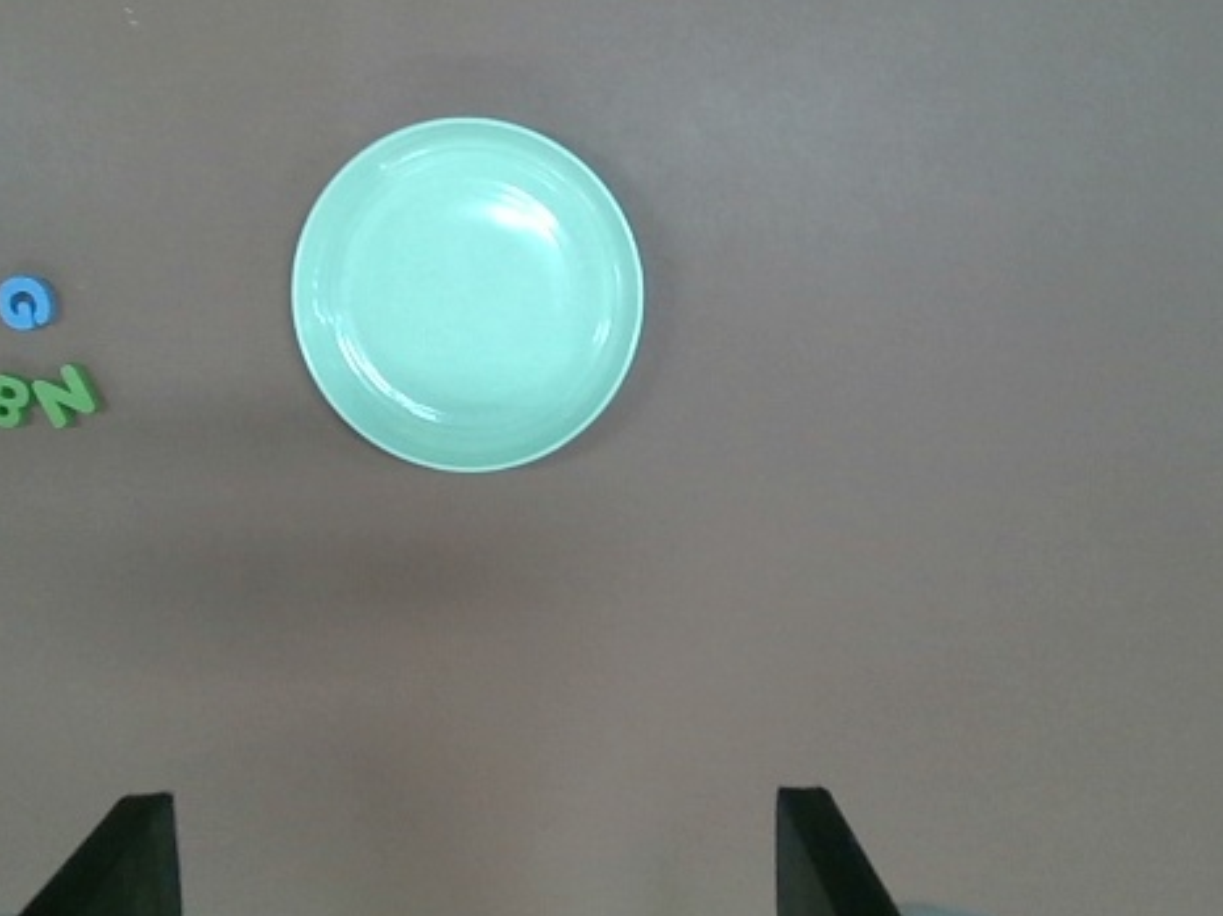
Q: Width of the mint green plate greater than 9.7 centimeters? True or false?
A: True
